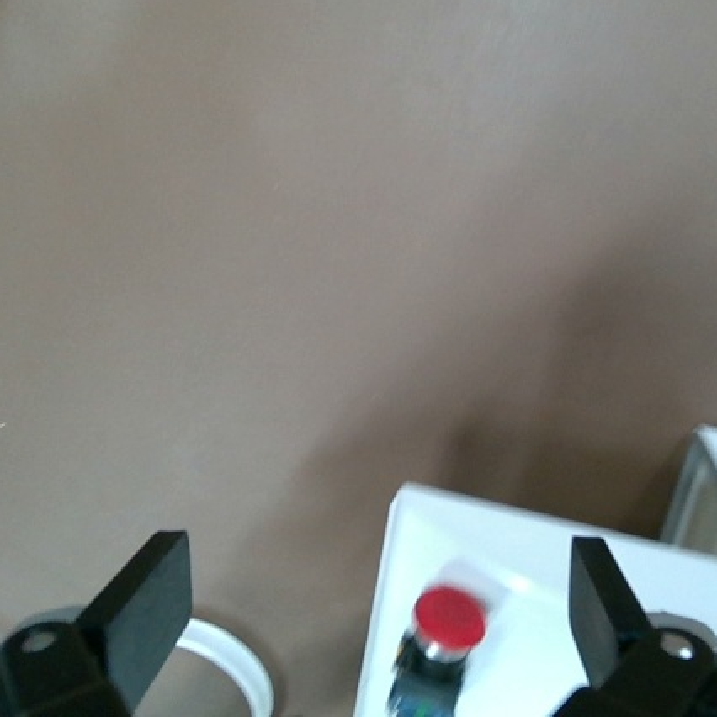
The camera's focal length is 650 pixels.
What would you say the width of the red-capped button at <448, 615> is? Report lengths in mm. Answer in JSON.

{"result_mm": 37}

From this vantage point, how far off is the red-capped button at <448, 615>? Report lengths in mm. Answer in JSON.

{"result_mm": 335}

